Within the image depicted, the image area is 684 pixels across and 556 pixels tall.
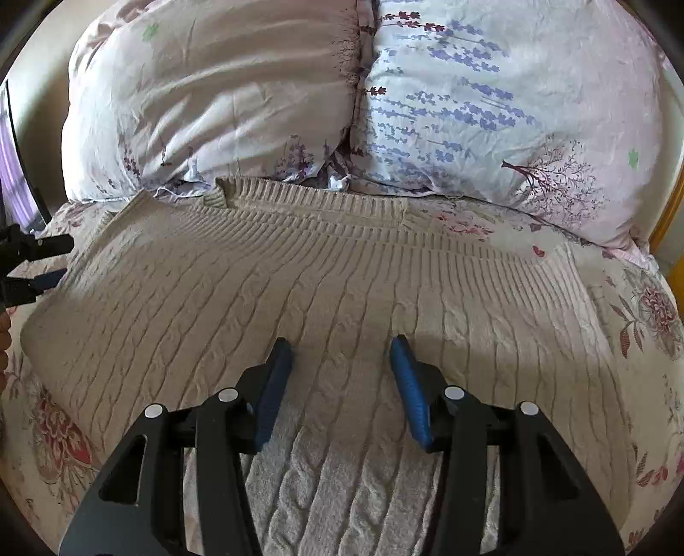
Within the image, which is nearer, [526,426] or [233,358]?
[526,426]

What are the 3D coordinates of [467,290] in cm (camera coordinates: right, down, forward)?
(7.6, 0.7, 14.8)

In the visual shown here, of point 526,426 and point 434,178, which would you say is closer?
point 526,426

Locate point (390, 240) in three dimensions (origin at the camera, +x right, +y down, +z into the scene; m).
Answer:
(0.035, -0.027, 0.185)

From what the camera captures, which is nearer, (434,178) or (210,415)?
(210,415)

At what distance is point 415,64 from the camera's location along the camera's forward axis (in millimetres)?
162

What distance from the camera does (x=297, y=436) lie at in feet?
0.281

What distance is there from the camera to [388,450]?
0.271 feet

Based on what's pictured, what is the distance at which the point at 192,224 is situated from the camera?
0.647ft

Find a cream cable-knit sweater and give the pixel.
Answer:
(334, 274)

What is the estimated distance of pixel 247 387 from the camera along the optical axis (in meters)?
0.078

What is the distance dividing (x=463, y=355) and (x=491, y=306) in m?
0.044

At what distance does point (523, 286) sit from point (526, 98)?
0.160 metres

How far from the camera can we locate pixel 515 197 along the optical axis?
0.698 feet

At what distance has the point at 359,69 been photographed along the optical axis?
19.7cm

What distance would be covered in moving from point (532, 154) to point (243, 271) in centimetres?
25.7

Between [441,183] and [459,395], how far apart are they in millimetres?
207

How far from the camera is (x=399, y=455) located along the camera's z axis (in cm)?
8.1
